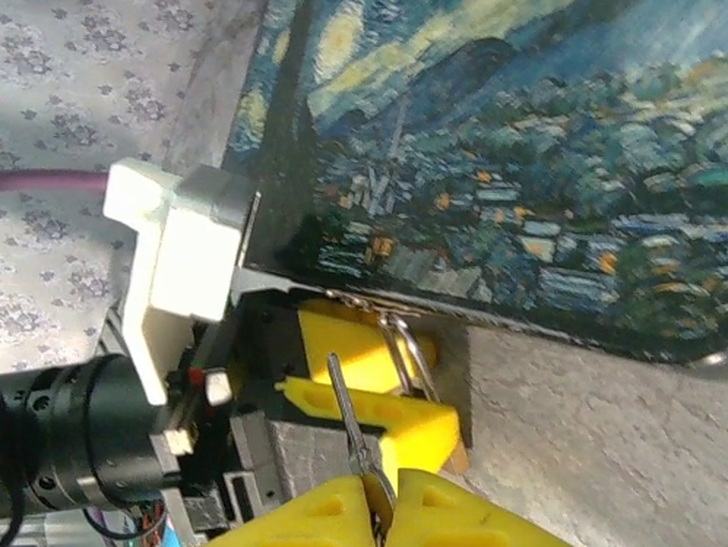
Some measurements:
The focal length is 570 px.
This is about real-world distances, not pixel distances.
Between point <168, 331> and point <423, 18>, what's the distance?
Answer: approximately 12.0 cm
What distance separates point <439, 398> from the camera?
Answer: approximately 24.5 cm
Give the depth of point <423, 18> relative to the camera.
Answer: approximately 17.2 cm
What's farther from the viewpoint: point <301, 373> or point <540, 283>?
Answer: point <301, 373>
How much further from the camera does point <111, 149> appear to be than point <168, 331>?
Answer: approximately 50.6 cm
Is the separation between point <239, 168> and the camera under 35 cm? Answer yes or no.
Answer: yes
